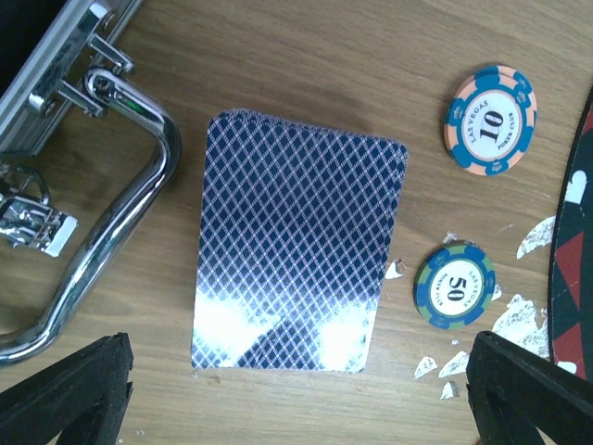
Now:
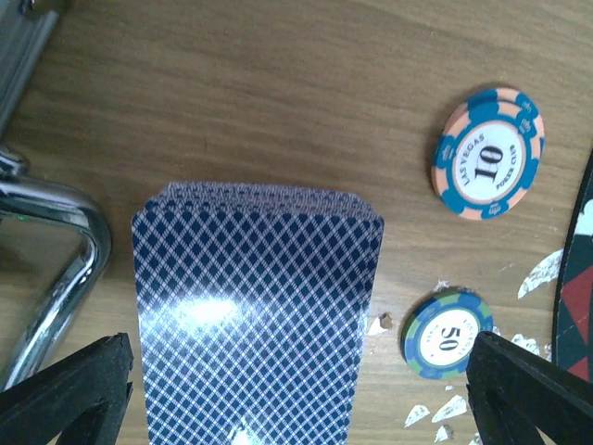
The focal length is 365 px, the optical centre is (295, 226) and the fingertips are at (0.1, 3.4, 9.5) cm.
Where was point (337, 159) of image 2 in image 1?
[367, 113]
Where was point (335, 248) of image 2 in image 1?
[368, 169]
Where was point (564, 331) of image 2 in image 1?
[558, 294]
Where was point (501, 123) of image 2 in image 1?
[502, 93]
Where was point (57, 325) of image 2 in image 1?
[120, 232]
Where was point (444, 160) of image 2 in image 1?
[455, 119]
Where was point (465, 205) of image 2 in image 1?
[472, 160]
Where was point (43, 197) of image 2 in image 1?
[138, 97]
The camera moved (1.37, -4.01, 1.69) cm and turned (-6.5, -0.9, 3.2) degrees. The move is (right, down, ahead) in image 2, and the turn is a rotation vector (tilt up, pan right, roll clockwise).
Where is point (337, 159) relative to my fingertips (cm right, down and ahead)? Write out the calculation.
Match in image 1: (367, 113)
Lens distortion: small
Without the rotation = (367, 113) rotated by (6.5, 0.9, -3.2) degrees = (368, 61)
Shift in y = 61 - 159 = -98 px
Pixels from centre = 61 - 226 = -165 px
Depth = (focal length * move down - pixels from centre * move ahead) / shift = (365 * (-4.01) - (-165) * 1.69) / (-98) = (-1463.65 - (-278.85)) / (-98) = -1184.8 / (-98) = 12.1 cm
Right of the camera = (x - centre x) * depth / focal length = (337 - 295) * 12.1 / 365 = 1.4 cm
Down from the camera = (y - centre y) * depth / focal length = (159 - 226) * 12.1 / 365 = -2.2 cm
From the fingertips = (right, down, depth) - fingertips = (1.4, -2.2, 12.1) - (0.1, 3.4, 9.5) = (1.3, -5.6, 2.6) cm
Between the fingers? no
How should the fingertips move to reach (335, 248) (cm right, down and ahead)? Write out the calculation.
Match in image 1: (368, 169)
Lens distortion: small
Without the rotation = (368, 169) rotated by (6.5, 0.9, -3.2) degrees = (371, 121)
Shift in y = 121 - 248 = -127 px
Pixels from centre = 121 - 226 = -105 px
Depth = (focal length * move down - pixels from centre * move ahead) / shift = (365 * (-4.01) - (-105) * 1.69) / (-127) = (-1463.65 - (-177.45)) / (-127) = -1286.2 / (-127) = 10.1 cm
Right of the camera = (x - centre x) * depth / focal length = (335 - 295) * 10.1 / 365 = 1.1 cm
Down from the camera = (y - centre y) * depth / focal length = (248 - 226) * 10.1 / 365 = 0.6 cm
From the fingertips = (right, down, depth) - fingertips = (1.1, 0.6, 10.1) - (0.1, 3.4, 9.5) = (1.0, -2.8, 0.6) cm
Between the fingers? no
